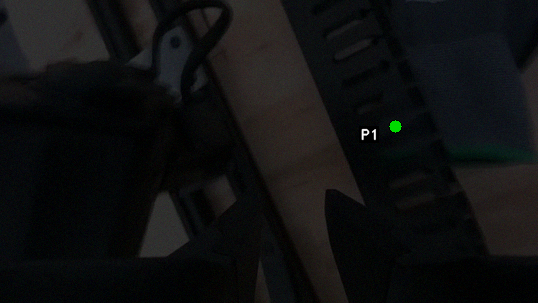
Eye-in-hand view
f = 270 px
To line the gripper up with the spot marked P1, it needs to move 6.4 centimetres right.
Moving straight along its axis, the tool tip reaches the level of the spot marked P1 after 6.2 centimetres.
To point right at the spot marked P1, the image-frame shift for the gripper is up.
